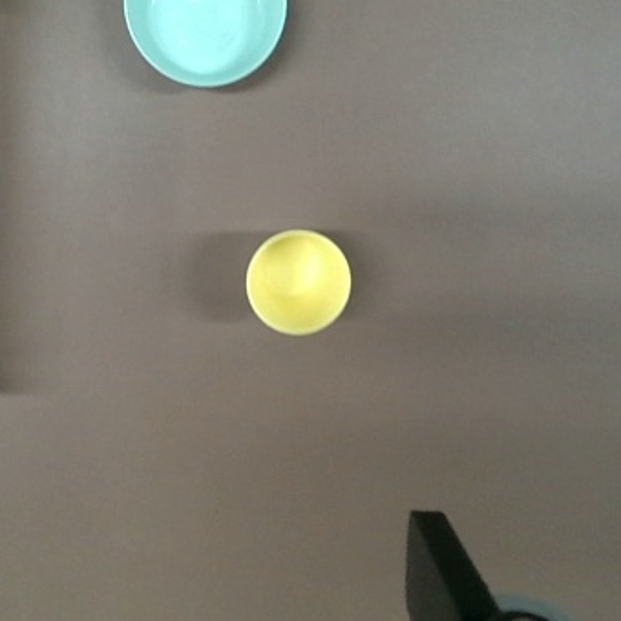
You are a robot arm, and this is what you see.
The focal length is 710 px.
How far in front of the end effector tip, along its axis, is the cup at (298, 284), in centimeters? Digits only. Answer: 44
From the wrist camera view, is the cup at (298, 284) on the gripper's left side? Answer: no
